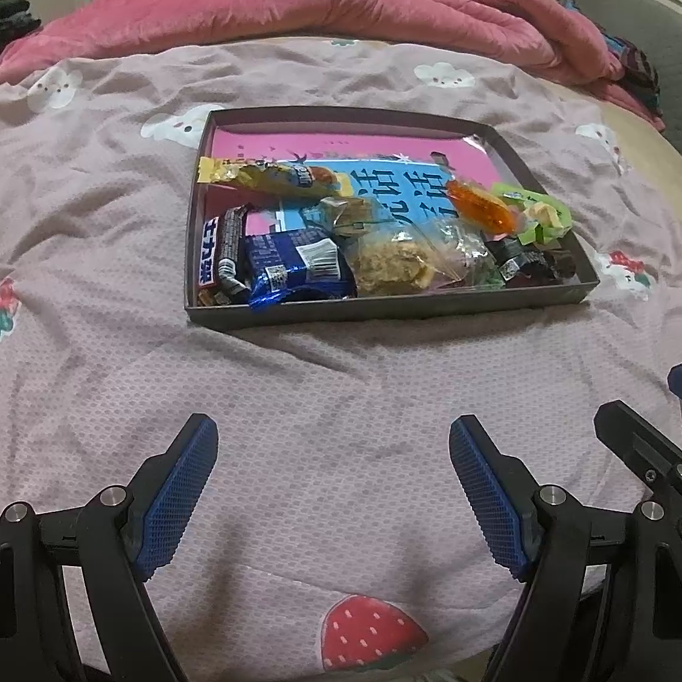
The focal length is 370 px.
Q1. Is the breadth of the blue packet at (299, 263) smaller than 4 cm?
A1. no

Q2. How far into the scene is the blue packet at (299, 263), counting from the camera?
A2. Depth: 20.1 cm.

